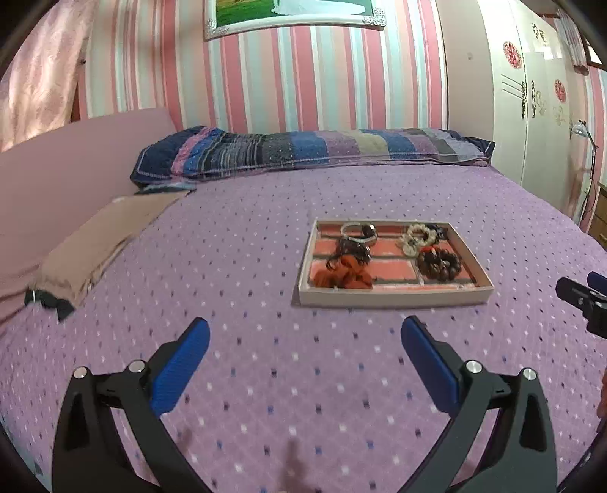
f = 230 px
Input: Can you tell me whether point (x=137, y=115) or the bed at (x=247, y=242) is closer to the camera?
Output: the bed at (x=247, y=242)
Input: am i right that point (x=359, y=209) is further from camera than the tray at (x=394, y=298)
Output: yes
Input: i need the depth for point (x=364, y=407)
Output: 20.9 cm
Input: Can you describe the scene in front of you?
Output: I'm looking across a bed with a purple spotted cover, with a shallow box of hair accessories resting on it. A long plaid pillow lies at the far end, against a wall with pink, white and green vertical stripes. There's a pale wardrobe with red decorations on the right, and my grippers are visible in the foreground.
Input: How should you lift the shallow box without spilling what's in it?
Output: Grip opposite sides and keep it level.
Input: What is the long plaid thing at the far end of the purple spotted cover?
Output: A long pillow or bolster
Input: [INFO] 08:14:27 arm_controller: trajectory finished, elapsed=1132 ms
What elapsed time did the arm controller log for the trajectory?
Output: The logged elapsed time was 1132 ms.
